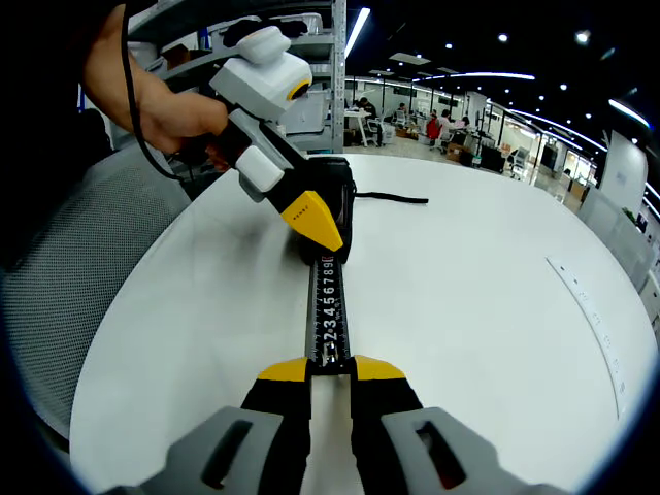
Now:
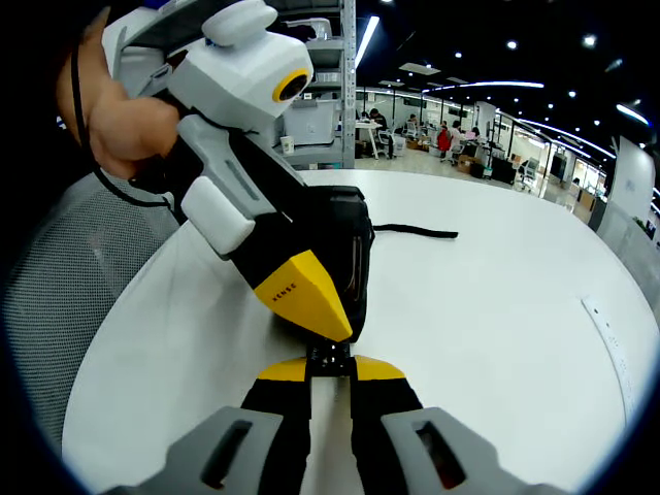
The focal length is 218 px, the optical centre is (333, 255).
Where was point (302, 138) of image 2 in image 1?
[294, 127]
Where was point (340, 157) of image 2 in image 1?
[330, 144]
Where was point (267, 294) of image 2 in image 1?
[290, 215]
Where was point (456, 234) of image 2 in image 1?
[428, 201]
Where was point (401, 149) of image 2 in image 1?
[390, 137]
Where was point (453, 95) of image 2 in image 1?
[443, 85]
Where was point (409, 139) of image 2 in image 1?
[399, 127]
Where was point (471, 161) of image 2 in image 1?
[460, 149]
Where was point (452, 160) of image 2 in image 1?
[441, 148]
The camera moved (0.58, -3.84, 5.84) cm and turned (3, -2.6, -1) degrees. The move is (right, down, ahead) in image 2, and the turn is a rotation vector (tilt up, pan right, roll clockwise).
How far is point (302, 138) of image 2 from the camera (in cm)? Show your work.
Match in image 1: (294, 127)
Lens distortion: too large to triangulate
Depth: about 105.0 cm
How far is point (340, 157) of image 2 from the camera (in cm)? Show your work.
Match in image 1: (330, 144)
Lens distortion: too large to triangulate
Depth: about 94.8 cm
